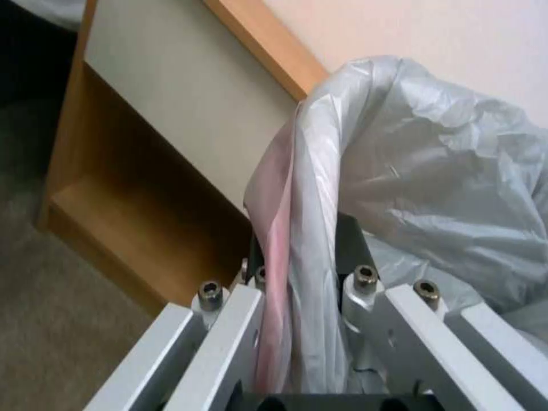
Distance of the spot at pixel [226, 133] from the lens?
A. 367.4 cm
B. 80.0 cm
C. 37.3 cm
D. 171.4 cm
C
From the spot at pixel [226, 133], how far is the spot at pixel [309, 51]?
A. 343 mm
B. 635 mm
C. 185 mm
A
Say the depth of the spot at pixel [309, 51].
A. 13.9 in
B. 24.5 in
B
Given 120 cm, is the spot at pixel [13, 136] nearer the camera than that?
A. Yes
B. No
A
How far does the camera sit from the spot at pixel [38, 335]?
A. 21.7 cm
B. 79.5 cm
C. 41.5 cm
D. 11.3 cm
C
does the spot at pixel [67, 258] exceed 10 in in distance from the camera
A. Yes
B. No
A
